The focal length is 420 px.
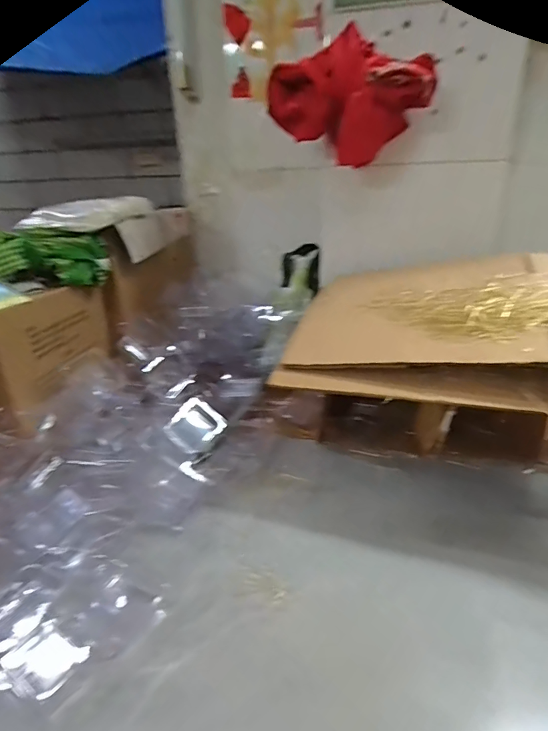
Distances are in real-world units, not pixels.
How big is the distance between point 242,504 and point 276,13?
3.193ft

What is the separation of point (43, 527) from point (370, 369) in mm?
493

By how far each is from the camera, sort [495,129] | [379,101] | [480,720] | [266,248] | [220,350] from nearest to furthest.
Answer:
[480,720]
[379,101]
[495,129]
[220,350]
[266,248]

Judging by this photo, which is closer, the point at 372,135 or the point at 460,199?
the point at 372,135

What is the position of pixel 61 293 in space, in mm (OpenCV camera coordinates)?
(-365, -123, 725)

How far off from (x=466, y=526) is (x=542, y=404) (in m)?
0.181

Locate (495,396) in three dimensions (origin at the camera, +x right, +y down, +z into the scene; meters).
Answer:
(0.275, 0.039, 0.525)

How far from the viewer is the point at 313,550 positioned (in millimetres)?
539

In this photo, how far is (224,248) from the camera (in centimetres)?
107.5

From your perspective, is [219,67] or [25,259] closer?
[25,259]

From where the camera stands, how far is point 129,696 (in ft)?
1.279

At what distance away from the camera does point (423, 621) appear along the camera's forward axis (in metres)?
0.443

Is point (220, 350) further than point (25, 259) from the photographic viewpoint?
Yes

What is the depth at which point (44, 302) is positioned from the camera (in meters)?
0.696

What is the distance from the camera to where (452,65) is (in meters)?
0.749

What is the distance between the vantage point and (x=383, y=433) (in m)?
0.757

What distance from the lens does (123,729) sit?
365 mm

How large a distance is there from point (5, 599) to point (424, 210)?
0.926 meters

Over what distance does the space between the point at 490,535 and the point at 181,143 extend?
3.441 feet

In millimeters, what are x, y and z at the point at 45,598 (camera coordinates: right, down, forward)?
(-253, 258, 469)

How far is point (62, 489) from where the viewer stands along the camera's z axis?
1.960 ft

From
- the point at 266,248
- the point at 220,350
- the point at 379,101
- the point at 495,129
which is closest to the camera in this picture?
the point at 379,101

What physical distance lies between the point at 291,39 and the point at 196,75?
0.746ft
